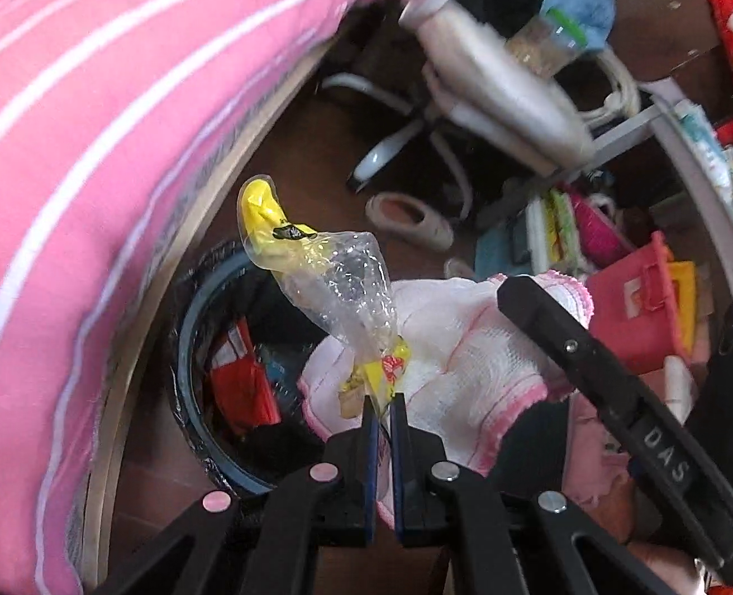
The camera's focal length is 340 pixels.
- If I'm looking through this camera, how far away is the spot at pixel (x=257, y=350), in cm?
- 41.6 centimeters.
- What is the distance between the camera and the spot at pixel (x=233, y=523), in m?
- 0.060 meters.
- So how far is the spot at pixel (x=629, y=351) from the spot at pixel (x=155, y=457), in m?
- 0.834 meters.
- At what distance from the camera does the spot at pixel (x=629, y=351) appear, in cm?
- 47.8 centimeters.
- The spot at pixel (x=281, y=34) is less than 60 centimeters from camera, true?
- Yes.
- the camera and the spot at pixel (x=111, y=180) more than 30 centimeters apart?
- No.
